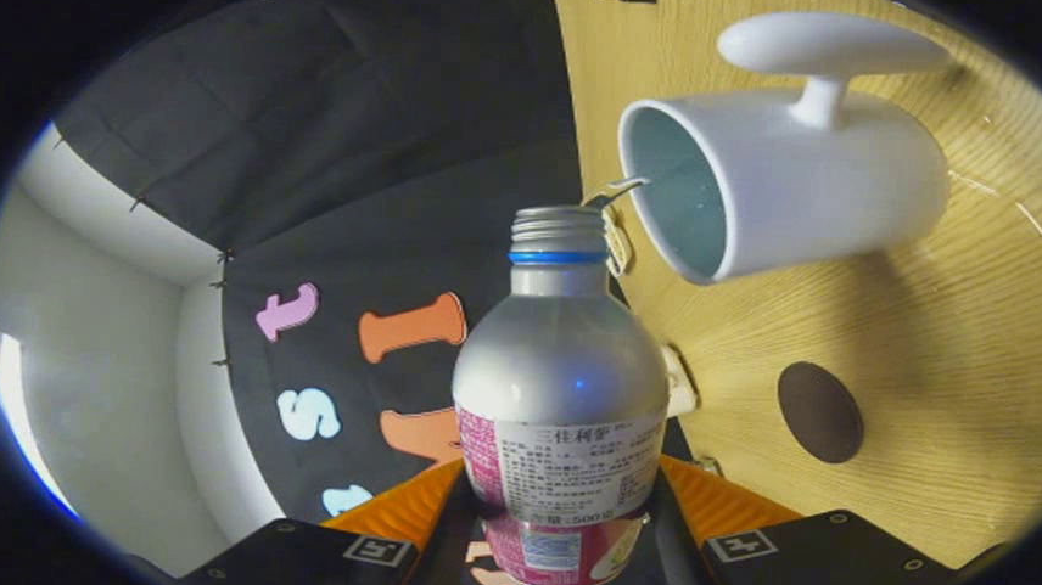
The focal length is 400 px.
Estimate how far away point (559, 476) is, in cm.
9.7
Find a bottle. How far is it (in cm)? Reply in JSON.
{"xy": [562, 373], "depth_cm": 9.3}
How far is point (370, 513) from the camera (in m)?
0.094
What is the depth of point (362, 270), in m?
1.000
